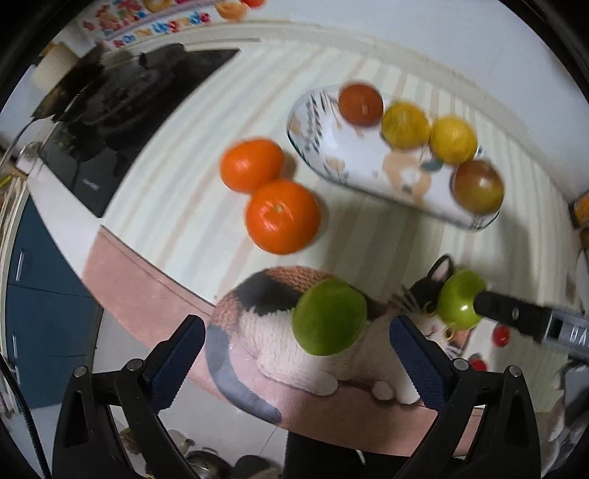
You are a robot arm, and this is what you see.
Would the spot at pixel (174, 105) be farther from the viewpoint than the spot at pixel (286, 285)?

yes

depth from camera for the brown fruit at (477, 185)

around 6 inches

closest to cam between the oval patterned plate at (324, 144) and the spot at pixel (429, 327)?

the spot at pixel (429, 327)

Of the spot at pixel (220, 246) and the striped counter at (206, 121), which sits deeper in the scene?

the striped counter at (206, 121)

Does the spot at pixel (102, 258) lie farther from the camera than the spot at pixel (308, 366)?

yes

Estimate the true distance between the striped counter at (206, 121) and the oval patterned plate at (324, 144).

around 7 inches

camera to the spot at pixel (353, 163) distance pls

around 9 inches

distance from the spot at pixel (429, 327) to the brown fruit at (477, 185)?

around 6 inches

